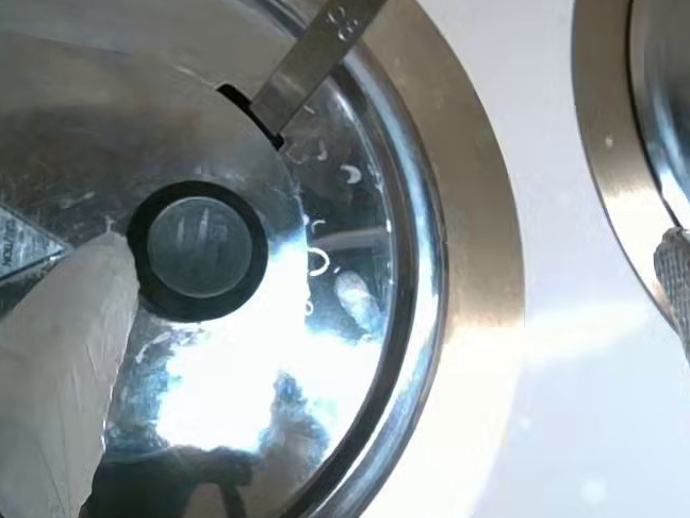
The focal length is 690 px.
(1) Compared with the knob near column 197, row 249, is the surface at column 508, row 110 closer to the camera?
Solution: No
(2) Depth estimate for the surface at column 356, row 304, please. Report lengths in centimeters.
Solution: Approximately 25.4 cm.
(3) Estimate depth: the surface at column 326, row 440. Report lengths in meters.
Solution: 0.239 m.
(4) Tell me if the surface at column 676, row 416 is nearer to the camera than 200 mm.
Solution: No
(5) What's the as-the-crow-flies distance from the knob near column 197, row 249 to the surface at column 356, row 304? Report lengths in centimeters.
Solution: Approximately 6.5 cm.
